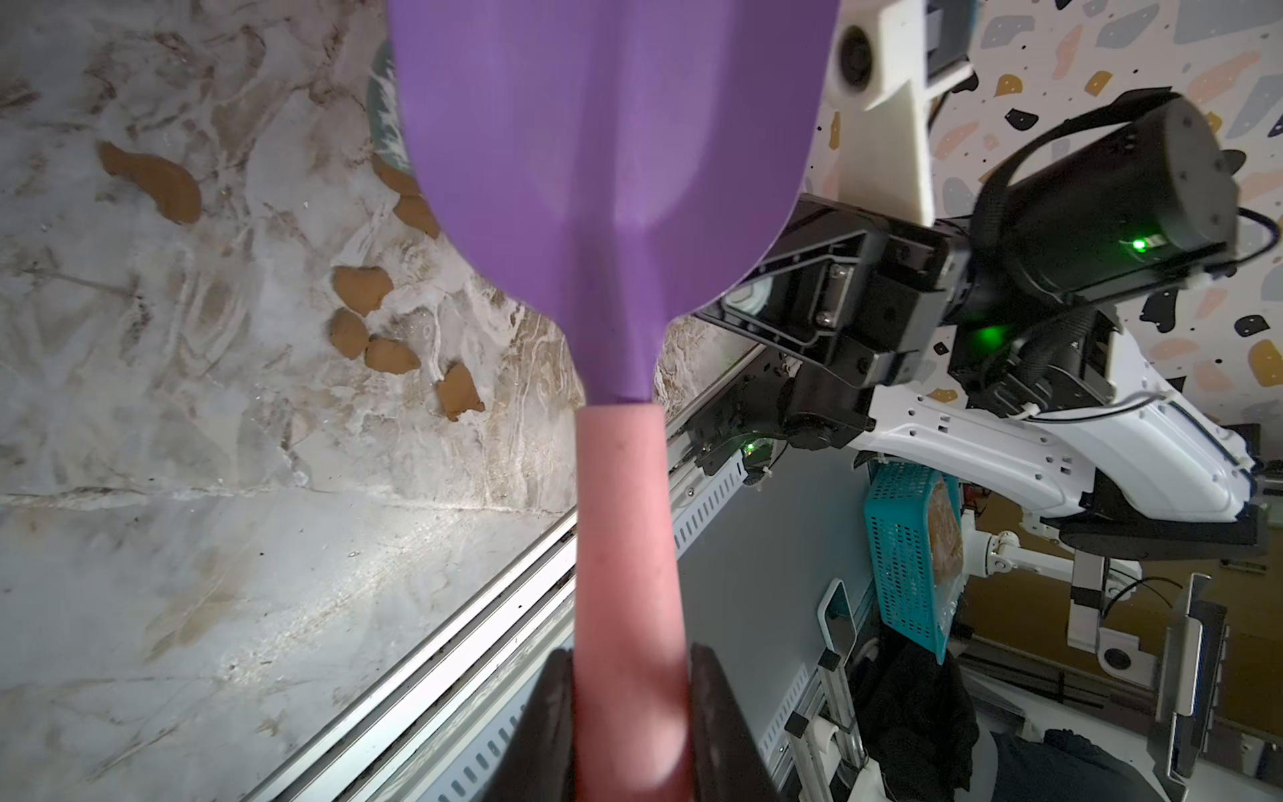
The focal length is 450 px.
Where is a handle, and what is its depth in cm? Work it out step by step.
Position in the image: (630, 630)
Edge pixels: (575, 606), (680, 602)
Apparent span = √((680 - 575)² + (606 - 602)²) = 105 px
True span ≈ 1.9 cm
Depth = focal length · true span / apparent span = 450 · 1.9 / 105 = 8.1 cm
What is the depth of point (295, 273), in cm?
26.3
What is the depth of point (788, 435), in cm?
47.6
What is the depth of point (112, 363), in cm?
21.8
